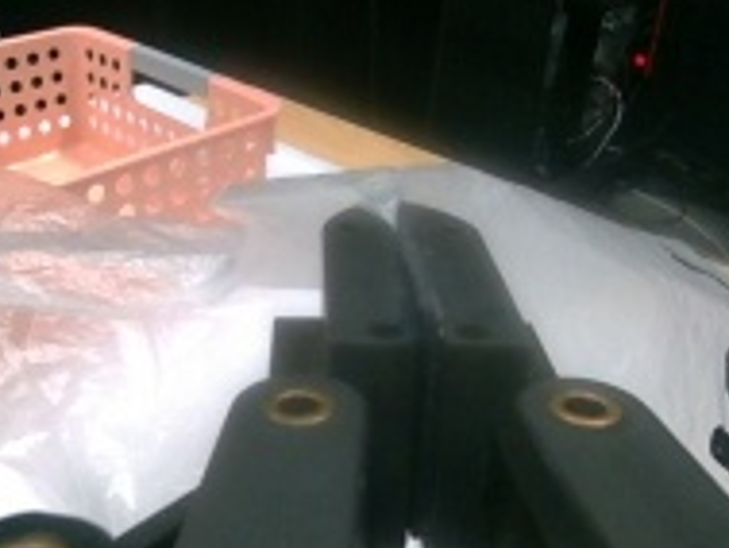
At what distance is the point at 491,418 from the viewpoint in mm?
82

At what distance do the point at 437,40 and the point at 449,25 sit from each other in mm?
32

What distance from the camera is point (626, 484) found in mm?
64

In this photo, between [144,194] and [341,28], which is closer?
[144,194]

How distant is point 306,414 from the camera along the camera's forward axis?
0.073 m

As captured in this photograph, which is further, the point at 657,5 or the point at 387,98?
the point at 657,5

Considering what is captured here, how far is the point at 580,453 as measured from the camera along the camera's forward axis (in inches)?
2.65

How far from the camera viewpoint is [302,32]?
1.514 metres

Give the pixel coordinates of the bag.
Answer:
[646,310]

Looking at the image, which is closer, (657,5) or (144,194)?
(144,194)

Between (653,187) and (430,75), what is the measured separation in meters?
0.773

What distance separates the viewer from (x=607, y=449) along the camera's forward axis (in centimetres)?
6.8

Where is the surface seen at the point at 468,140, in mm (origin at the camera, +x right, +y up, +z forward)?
(198, 256, 1616)

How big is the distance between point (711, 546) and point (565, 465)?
1.2cm

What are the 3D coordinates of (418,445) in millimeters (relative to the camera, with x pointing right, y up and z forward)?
(5, -17, 86)

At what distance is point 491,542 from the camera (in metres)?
0.084

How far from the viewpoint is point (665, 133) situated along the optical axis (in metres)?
2.008

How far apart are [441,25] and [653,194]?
0.813m
